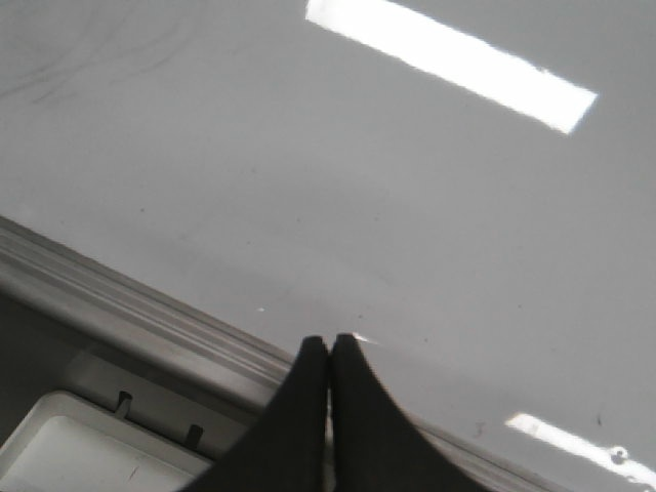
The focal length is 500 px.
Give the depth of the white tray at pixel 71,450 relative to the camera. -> 271 mm
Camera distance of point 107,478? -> 271 mm
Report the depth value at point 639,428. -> 173 mm
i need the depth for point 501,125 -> 176 mm
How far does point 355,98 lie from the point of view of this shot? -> 172 mm
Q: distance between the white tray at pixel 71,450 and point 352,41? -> 254 mm
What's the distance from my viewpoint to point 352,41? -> 173 mm
